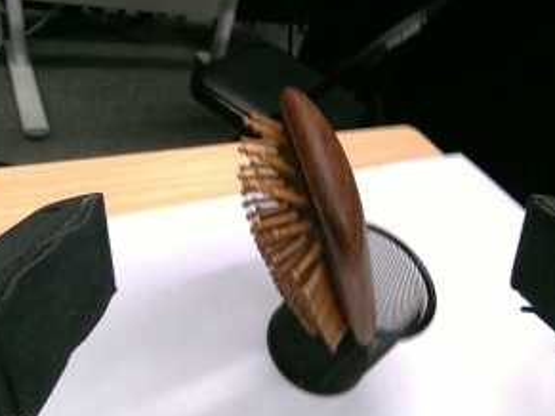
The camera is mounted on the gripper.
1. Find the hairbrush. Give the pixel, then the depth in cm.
(x=330, y=208), 12.8 cm
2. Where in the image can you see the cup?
(x=401, y=285)
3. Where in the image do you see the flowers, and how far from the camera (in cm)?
I don't see the flowers anywhere in the frame.
